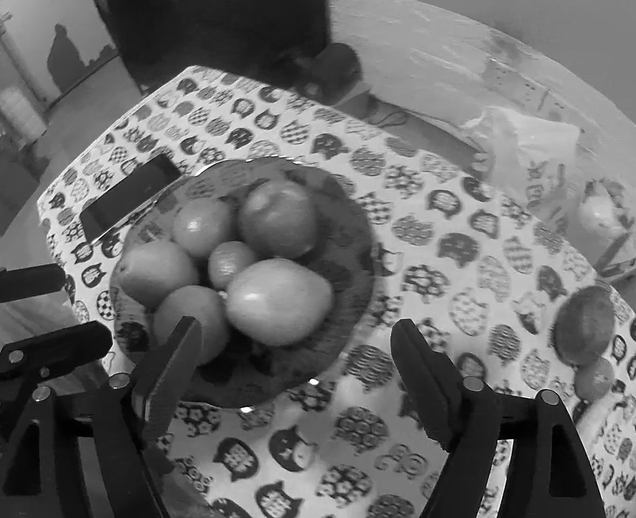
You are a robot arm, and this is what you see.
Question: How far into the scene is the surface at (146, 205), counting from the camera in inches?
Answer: about 13.1 inches

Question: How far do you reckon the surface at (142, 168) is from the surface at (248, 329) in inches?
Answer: about 12.2 inches

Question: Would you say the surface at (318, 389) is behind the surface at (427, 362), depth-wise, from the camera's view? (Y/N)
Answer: Y

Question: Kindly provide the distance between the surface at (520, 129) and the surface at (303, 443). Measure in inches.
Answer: about 27.9 inches

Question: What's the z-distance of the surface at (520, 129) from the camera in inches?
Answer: about 20.0 inches

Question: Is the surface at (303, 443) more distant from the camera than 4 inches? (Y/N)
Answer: Y

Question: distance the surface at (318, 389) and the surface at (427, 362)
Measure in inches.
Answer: about 6.1 inches

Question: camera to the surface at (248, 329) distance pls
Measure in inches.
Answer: about 8.1 inches

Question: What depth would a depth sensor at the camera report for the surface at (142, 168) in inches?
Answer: about 14.1 inches

